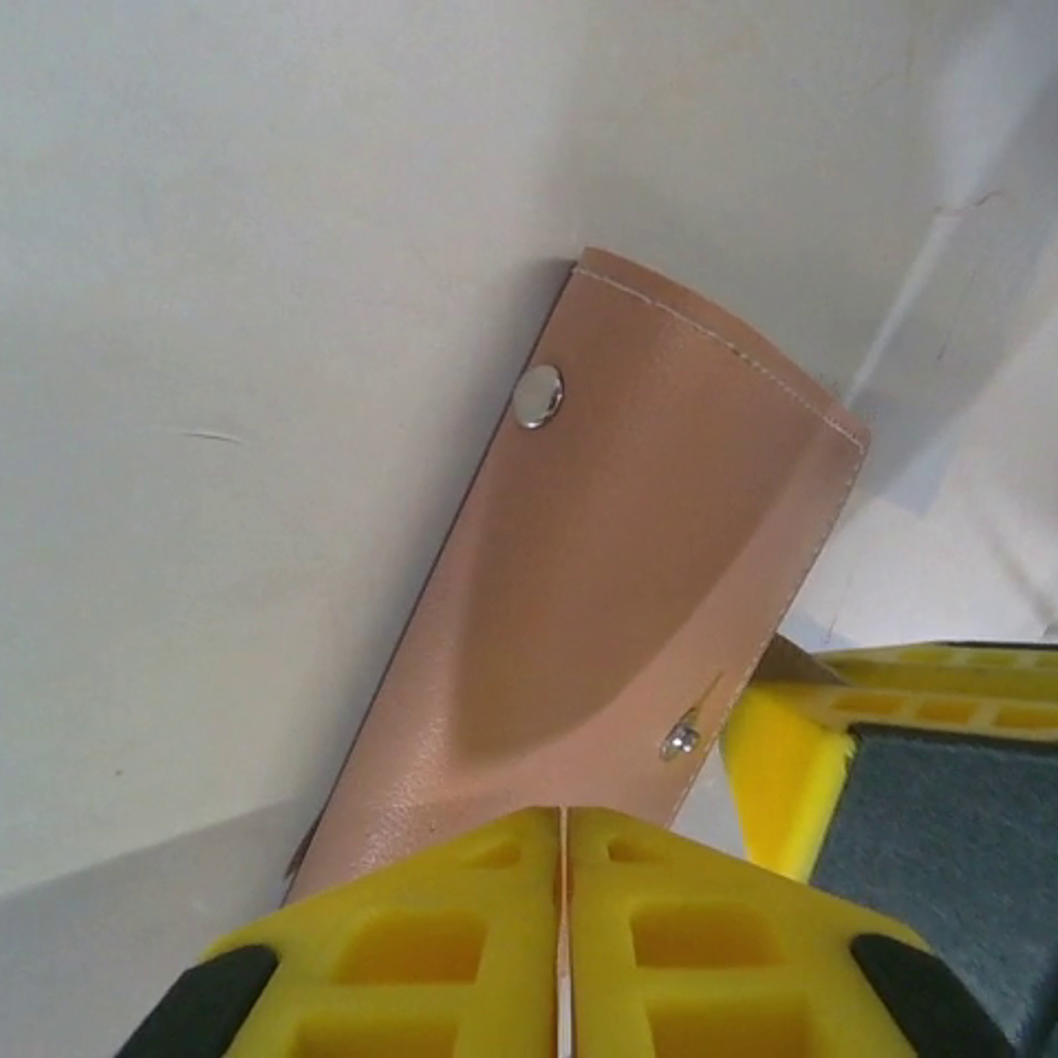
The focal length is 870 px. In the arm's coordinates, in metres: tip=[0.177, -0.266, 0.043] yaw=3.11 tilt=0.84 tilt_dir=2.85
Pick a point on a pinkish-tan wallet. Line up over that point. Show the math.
Pinkish-tan wallet: pixel (653, 501)
Where the gripper would land: (501, 799)
Offset right in the image: about 0.023 m
Offset up in the image: about 0.030 m
Image right, in the arm's axes = (cos(yaw), sin(yaw)) = (cos(3.11), sin(3.11)) = (-1.000, 0.032)
Image up, in the arm's axes = (-sin(yaw), cos(yaw)) = (-0.032, -1.000)
Move = offset right * image right + offset up * image up = 0.023 * (-1.000, 0.032) + 0.030 * (-0.032, -1.000) = (-0.024, -0.029) m
Goal = tip + move = (0.177, -0.266) + (-0.024, -0.029) = (0.153, -0.295) m
Length of the move = sqrt((-0.024)^2 + (-0.029)^2) = 0.038 m
Lined up to begin with (within 0.02 m)? 0.038 >= 0.02, so no
